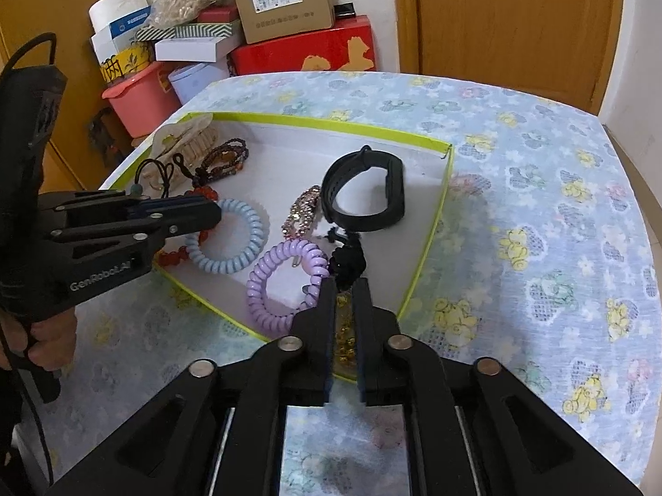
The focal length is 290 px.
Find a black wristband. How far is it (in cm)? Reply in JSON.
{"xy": [355, 163], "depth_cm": 19.9}
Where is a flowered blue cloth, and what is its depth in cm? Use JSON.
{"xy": [537, 276], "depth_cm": 13.8}
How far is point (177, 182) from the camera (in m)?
0.235
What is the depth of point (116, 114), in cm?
67.5
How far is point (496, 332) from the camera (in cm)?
12.4
